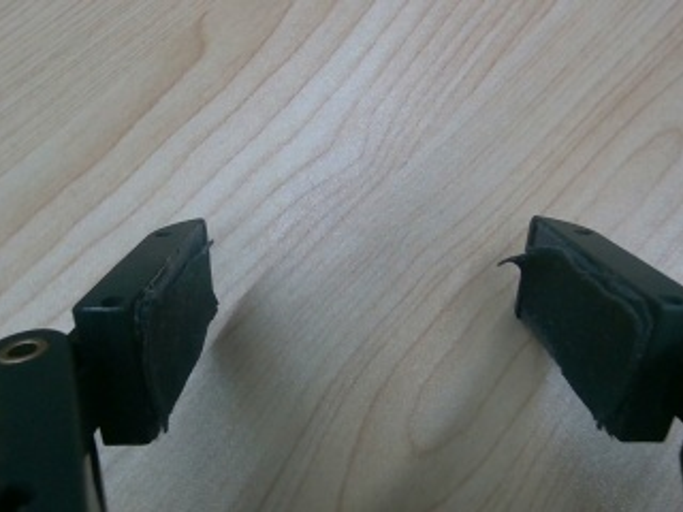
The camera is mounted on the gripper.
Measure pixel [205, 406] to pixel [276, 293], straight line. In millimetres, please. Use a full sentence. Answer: The distance of pixel [205, 406] from pixel [276, 293] is about 30 mm.
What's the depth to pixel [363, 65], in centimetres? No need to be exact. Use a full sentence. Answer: Seen from the camera, pixel [363, 65] lies at a depth of 14 cm.
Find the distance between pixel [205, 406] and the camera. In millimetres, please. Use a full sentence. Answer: Pixel [205, 406] sits 103 mm from the camera.
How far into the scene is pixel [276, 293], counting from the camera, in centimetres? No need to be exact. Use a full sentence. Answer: Along the camera's viewing axis, pixel [276, 293] is 11 cm out.
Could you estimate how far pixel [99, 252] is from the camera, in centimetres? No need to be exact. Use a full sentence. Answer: From the viewpoint of this photo, pixel [99, 252] is 12 cm away.
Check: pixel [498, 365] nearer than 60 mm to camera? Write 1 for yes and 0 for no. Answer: 0
